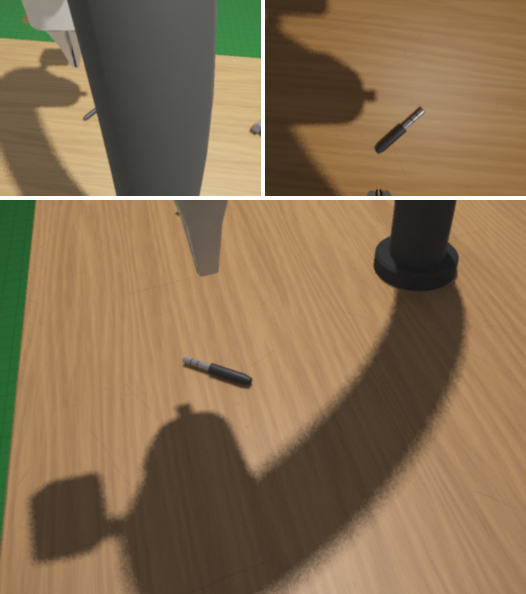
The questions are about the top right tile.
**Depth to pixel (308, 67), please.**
The range from the camera to pixel (308, 67) is 23 centimeters.

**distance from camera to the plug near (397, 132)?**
Looking through the camera, the plug near (397, 132) is about 24 centimeters away.

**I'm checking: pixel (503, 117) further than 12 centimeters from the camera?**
Yes

